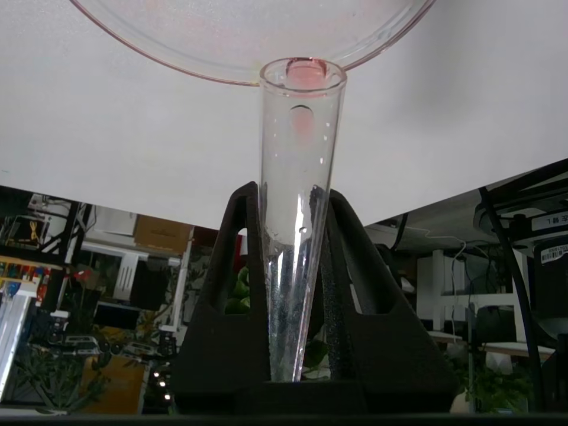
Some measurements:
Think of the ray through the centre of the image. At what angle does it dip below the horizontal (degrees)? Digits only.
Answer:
16
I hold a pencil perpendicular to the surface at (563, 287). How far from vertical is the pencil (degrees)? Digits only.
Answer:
90
